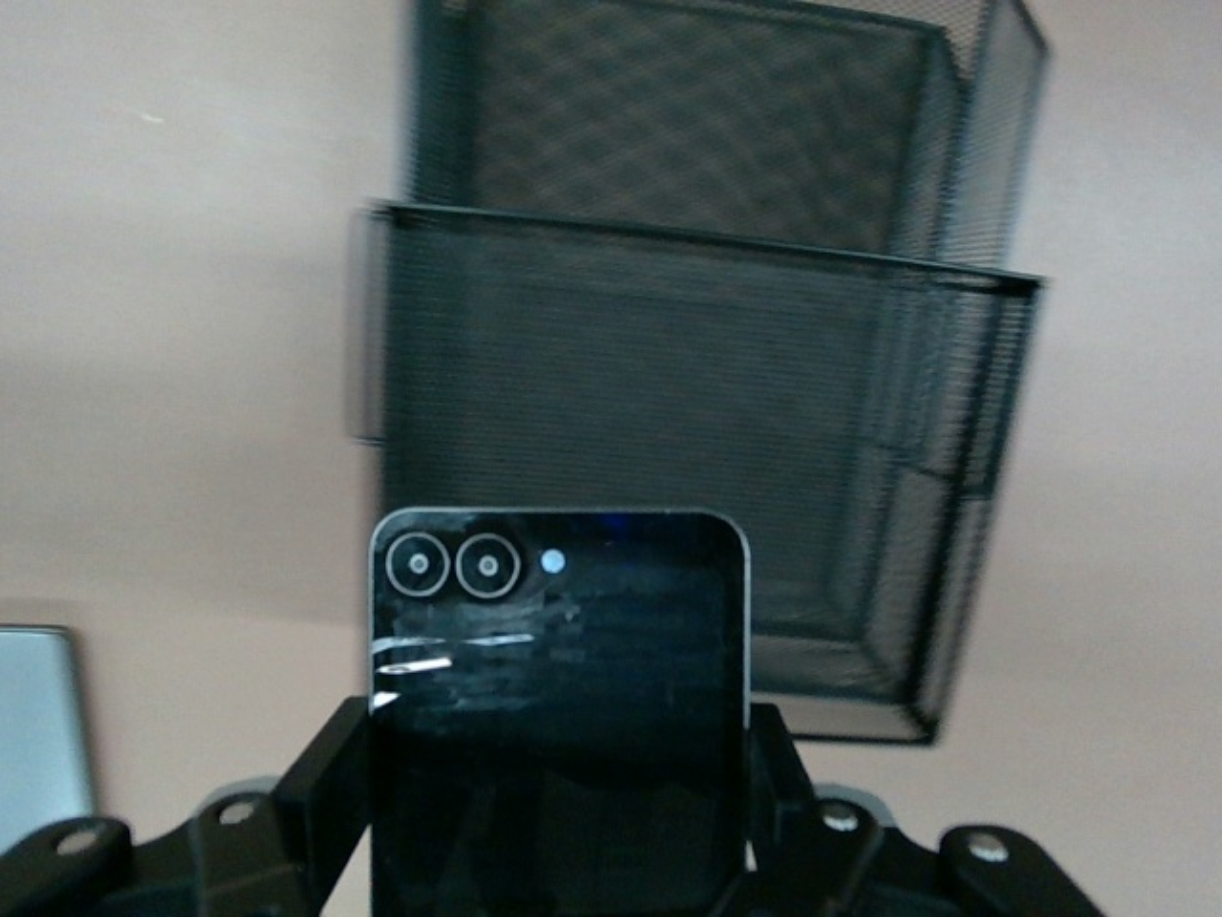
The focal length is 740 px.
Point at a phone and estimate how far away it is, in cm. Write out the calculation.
Location: (558, 654)
Edge pixels: (371, 712), (747, 712)
Size in pixels = 747 - 371 = 376 px
Physical size ≈ 7.3 cm
Distance = focal length × physical size / size in pixels = 740 × 7.3 / 376 = 14.4 cm
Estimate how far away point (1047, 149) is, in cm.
40.8
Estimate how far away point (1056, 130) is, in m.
0.41
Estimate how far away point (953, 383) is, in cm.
32.6
